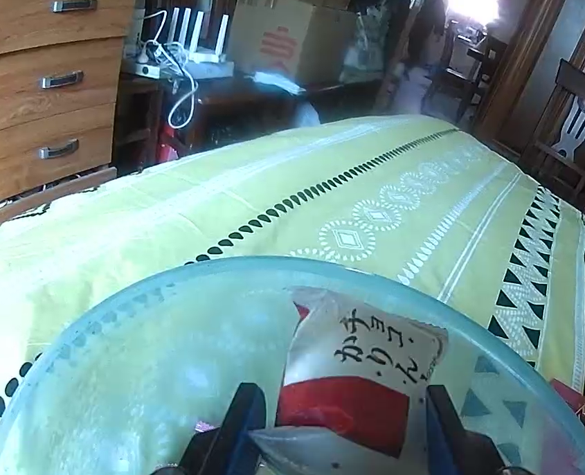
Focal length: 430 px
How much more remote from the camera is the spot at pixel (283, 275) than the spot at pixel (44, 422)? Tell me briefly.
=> Around 12.9 centimeters, I think.
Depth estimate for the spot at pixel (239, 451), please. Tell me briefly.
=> Close to 8.4 centimeters.
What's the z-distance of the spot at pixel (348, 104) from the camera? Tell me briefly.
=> Around 189.4 centimeters.
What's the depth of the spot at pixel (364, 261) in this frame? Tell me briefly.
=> Around 51.9 centimeters.
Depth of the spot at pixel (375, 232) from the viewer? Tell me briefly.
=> The depth is 58.1 centimeters.
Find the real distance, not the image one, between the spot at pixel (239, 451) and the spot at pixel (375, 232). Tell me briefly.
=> Around 51.5 centimeters, point to point.
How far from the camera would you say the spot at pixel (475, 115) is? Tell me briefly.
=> The depth is 201.6 centimeters.
